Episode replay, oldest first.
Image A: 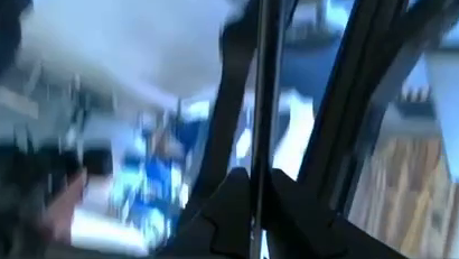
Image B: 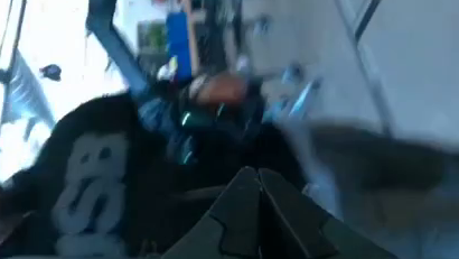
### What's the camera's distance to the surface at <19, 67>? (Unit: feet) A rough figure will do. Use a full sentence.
The camera is separated from the surface at <19, 67> by 9 feet.

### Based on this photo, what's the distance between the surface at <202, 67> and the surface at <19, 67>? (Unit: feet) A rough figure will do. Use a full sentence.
The straight-line distance between the surface at <202, 67> and the surface at <19, 67> is 5 feet.

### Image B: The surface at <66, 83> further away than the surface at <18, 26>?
yes

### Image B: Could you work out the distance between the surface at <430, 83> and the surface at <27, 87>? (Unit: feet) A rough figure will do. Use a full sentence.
In the real scene, the surface at <430, 83> and the surface at <27, 87> are separated by 11 feet, point to point.

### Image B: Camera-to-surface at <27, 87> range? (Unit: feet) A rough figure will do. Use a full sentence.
From the lens, the surface at <27, 87> is about 11 feet away.

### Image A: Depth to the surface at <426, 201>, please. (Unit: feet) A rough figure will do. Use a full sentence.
The estimated depth of the surface at <426, 201> from the camera is 10 feet.

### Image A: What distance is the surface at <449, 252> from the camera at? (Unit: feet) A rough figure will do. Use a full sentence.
The distance from the camera to the surface at <449, 252> is 9 feet.

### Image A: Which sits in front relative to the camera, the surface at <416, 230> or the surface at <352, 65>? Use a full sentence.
Of the surface at <416, 230> and the surface at <352, 65>, the camera is closer to the surface at <352, 65>.

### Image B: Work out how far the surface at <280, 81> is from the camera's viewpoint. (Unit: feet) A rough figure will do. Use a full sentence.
The depth of the surface at <280, 81> is 13 feet.

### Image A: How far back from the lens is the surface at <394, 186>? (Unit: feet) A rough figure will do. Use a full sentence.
The estimated depth of the surface at <394, 186> from the camera is 10 feet.

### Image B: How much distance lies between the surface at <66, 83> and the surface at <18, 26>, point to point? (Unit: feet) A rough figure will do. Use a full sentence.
The straight-line distance between the surface at <66, 83> and the surface at <18, 26> is 5 feet.

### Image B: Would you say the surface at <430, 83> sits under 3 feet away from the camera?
no

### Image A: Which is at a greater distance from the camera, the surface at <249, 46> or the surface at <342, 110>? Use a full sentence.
Out of the surface at <249, 46> and the surface at <342, 110>, the one further from the camera is the surface at <249, 46>.

